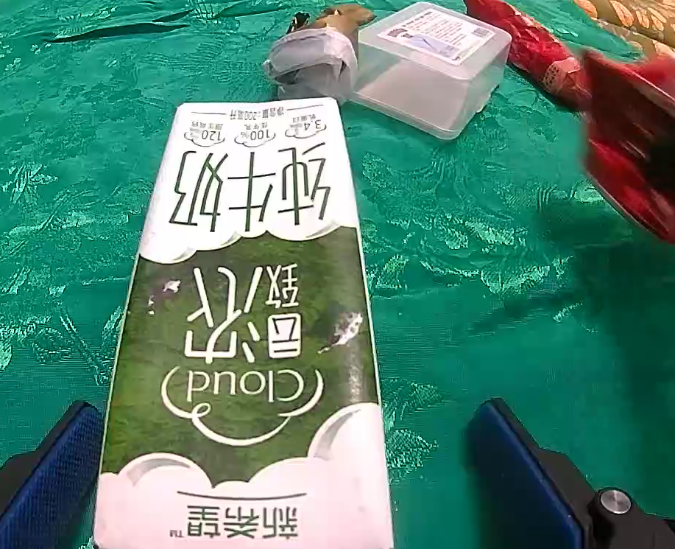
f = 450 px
What depth does the camera see the spot at column 95, row 46 at (mm)? A rough figure will do. Say it as you would aloud.

Two hundred twenty-eight millimetres.

What distance separates the spot at column 235, row 34 from the camera (mm)? A rough figure will do. Say it as you would aloud.

Two hundred forty millimetres.

What's the depth to the spot at column 210, row 263 (mm)? A rough figure will do. Say it as you would aloud.

Eighty-eight millimetres.

Which one is more distant from the lens: the spot at column 191, row 427 or the spot at column 592, row 225?

The spot at column 592, row 225.

Give the 3D distance separating the spot at column 235, row 34 and the spot at column 95, row 46. Give it in mm. A rough figure will do. Say it as you would aloud.

Ninety-one millimetres.

How far back from the lens is the spot at column 144, row 241 (mm)? A rough figure will do. Say it as you would aloud.

Ninety millimetres.

So is the spot at column 256, row 292 further from the camera than 200 millimetres, would you say? (yes/no)

No.

